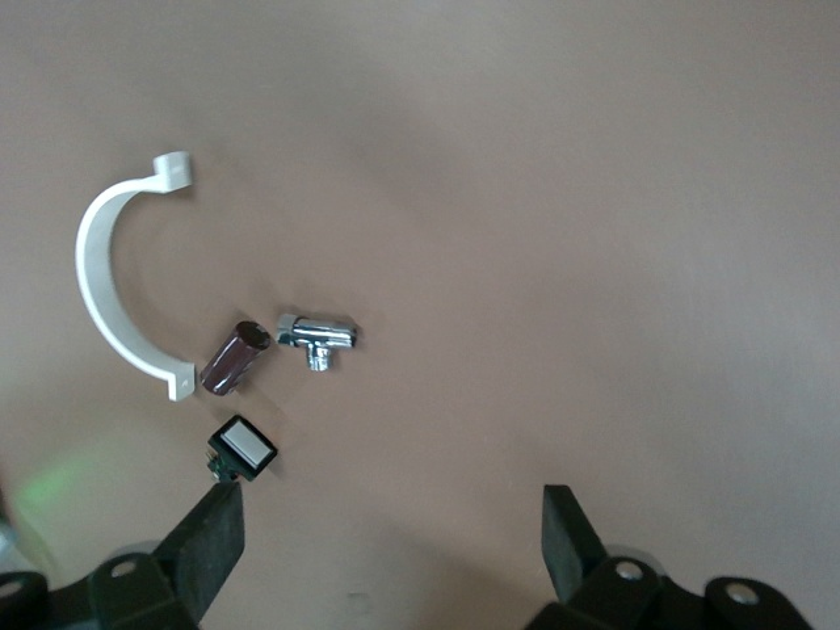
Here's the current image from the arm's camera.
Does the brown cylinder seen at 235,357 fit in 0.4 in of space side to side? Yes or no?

No

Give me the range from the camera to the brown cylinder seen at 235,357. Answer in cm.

39.2 cm

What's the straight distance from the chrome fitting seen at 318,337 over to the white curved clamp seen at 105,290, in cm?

20.0 cm

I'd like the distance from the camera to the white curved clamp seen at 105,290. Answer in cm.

42.5 cm

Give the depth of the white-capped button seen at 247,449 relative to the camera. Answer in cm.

42.1 cm

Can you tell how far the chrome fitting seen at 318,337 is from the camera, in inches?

14.8 in

